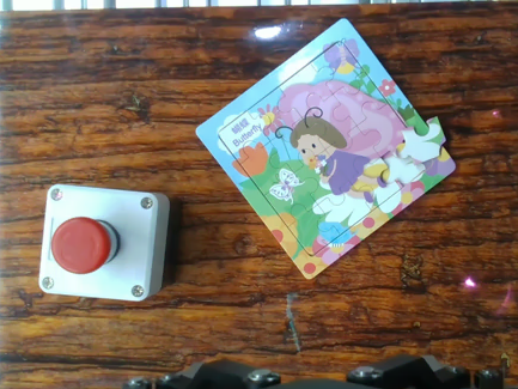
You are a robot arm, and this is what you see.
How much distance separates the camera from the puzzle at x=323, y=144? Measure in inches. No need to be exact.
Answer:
~16 inches
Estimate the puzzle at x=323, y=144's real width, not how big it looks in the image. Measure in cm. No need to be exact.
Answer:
~14 centimeters
